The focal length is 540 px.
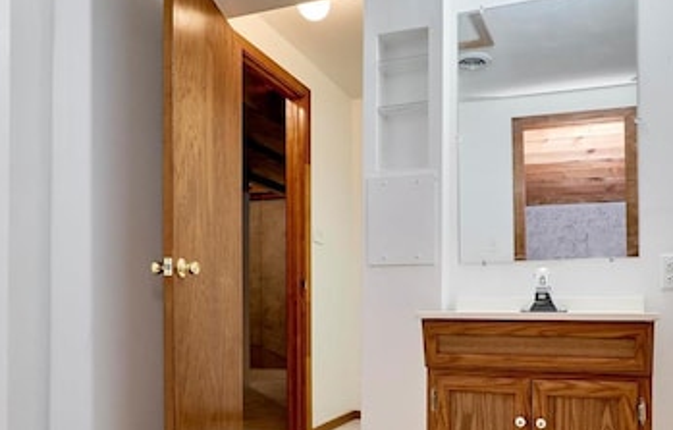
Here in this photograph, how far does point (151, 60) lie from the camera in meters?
2.47

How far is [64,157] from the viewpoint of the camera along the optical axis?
80.3 inches

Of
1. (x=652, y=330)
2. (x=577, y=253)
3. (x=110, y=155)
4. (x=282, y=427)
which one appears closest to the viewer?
(x=652, y=330)

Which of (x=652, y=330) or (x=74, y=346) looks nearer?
(x=652, y=330)

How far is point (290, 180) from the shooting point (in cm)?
344

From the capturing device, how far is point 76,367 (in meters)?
1.99

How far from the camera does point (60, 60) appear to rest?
208 cm

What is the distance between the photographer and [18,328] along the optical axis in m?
1.57

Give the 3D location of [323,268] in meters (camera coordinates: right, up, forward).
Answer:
(-0.07, -0.36, 3.57)

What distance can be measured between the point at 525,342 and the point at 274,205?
5.14 m

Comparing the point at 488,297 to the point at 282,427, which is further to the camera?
the point at 282,427

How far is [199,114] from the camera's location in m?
2.33

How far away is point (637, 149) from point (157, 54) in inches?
77.0

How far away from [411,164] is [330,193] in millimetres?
1592

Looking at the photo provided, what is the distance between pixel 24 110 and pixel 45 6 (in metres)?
0.45

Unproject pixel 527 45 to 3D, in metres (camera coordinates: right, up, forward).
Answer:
(0.73, 0.64, 2.06)

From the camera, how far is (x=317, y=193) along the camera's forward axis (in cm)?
354

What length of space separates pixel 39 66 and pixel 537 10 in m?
1.68

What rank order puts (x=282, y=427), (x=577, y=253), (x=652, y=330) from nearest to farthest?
(x=652, y=330) < (x=577, y=253) < (x=282, y=427)

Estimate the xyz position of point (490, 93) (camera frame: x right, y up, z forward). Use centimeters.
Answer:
(61, 46, 210)

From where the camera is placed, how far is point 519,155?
6.61 ft

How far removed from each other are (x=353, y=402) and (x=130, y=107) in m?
2.47

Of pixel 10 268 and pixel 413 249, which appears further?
pixel 413 249
